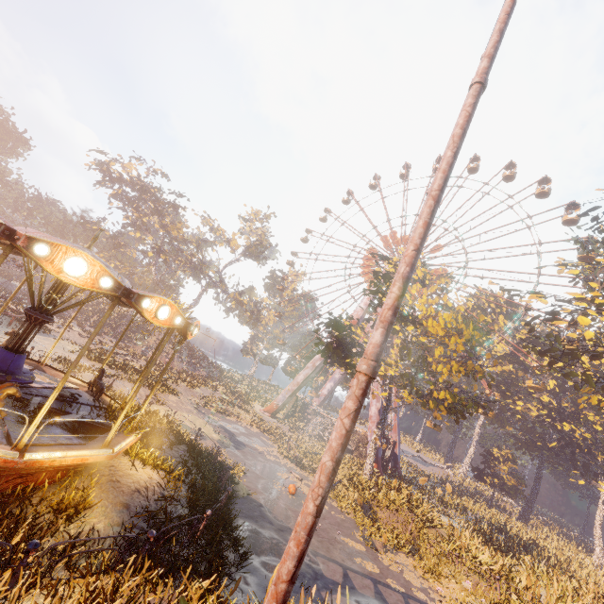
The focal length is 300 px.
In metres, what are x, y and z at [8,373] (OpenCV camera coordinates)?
(-7.67, 1.86, 7.88)

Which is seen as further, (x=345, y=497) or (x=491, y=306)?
(x=491, y=306)

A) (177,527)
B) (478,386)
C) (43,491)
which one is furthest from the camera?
(478,386)

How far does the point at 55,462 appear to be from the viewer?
6074 mm

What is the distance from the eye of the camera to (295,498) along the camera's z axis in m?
15.9

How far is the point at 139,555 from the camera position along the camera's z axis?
573cm

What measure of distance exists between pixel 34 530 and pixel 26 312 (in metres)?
5.42

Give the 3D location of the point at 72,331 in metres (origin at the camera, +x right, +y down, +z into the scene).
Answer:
(-24.85, 3.21, 32.66)

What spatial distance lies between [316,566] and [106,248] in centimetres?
7585

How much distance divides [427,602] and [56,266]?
16.5 m

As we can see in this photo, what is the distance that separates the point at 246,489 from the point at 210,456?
2626mm

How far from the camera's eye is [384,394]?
2278 cm

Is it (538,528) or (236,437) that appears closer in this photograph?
(236,437)

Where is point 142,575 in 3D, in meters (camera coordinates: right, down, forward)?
(-2.92, 5.02, 5.55)

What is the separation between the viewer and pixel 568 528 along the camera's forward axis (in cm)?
5603

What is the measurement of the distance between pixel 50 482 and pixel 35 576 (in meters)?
2.40

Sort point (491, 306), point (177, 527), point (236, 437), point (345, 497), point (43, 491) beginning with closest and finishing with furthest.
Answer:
point (43, 491)
point (177, 527)
point (345, 497)
point (236, 437)
point (491, 306)

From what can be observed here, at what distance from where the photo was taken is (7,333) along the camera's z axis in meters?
10.2

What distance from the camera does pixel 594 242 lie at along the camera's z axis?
2527 cm

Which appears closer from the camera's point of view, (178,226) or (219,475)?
(219,475)

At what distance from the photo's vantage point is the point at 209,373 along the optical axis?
182 ft

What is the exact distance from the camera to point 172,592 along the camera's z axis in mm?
5180

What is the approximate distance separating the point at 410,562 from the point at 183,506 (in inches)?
512
